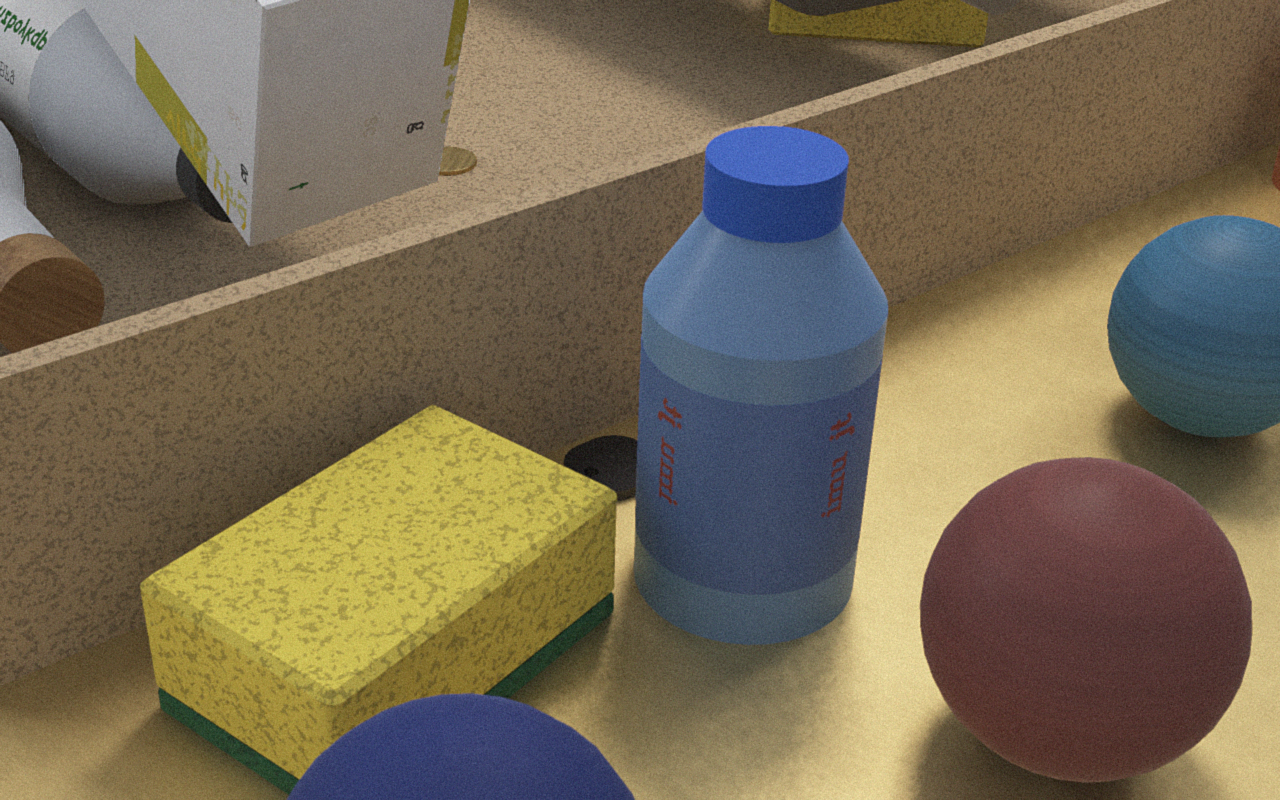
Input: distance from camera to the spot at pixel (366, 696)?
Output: roughly 32.4 centimetres
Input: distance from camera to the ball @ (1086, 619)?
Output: roughly 31.5 centimetres
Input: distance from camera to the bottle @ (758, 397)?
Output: roughly 35.1 centimetres
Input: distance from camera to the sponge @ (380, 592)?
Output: roughly 34.3 centimetres
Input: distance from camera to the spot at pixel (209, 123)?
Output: roughly 46.4 centimetres
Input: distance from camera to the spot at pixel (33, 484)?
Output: roughly 35.1 centimetres
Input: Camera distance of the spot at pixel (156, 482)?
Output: roughly 37.2 centimetres
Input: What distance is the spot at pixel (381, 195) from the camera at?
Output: roughly 49.3 centimetres
